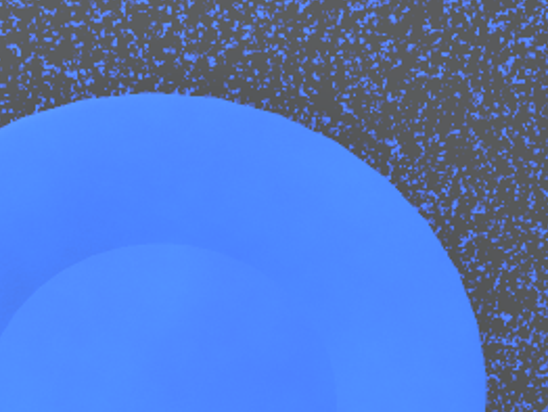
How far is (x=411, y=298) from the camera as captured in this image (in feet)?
0.68

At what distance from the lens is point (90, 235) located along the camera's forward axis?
200 millimetres

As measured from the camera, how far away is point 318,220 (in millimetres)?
203

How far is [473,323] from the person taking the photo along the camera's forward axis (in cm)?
20.8

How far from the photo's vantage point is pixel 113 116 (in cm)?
18.5

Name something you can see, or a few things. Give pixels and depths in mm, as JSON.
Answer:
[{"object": "plate", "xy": [153, 396], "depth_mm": 212}]

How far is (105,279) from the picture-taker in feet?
0.67
